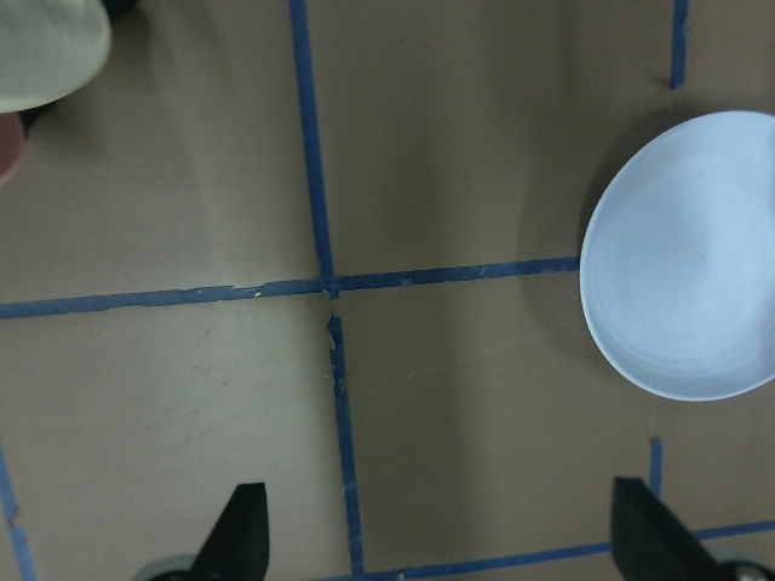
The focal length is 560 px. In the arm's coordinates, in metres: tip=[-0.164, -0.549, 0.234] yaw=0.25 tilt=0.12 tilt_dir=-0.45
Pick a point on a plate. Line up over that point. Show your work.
Plate: at (679, 248)
Spot straight below the gripper: (378, 310)
Gap right in the picture ~ 0.217 m
Gap up in the picture ~ 0.037 m
Picture right, in the arm's axes = (cos(yaw), sin(yaw)) = (cos(0.25), sin(0.25)) = (0.969, 0.247)
Picture up, in the arm's axes = (-sin(yaw), cos(yaw)) = (-0.247, 0.969)
Move = gap right * picture right + gap up * picture up = 0.217 * (0.969, 0.247) + 0.037 * (-0.247, 0.969) = (0.201, 0.089) m
Target = tip + move = (-0.164, -0.549) + (0.201, 0.089) = (0.037, -0.460) m
Distance to move = sqrt(0.201**2 + 0.089**2) = 0.220 m
Lined up before moving (within 0.02 m)? 0.220 >= 0.02, so no
